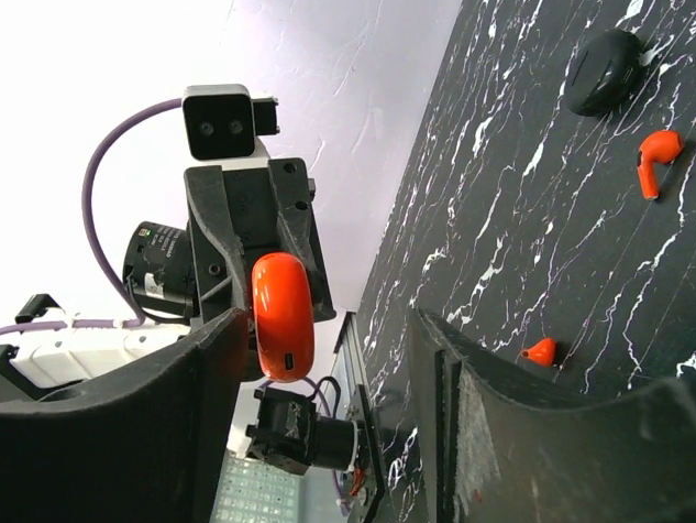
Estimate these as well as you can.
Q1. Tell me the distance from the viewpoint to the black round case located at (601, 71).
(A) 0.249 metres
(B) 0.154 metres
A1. A

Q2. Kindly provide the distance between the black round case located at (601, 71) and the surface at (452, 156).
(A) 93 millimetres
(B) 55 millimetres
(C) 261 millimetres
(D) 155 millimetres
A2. C

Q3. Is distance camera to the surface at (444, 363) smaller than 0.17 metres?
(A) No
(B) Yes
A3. B

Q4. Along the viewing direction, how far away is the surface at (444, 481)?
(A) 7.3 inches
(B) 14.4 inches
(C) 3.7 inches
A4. C

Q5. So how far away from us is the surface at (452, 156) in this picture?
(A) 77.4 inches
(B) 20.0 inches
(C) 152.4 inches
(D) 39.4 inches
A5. B

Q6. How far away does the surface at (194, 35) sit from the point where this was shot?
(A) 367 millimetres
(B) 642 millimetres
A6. B

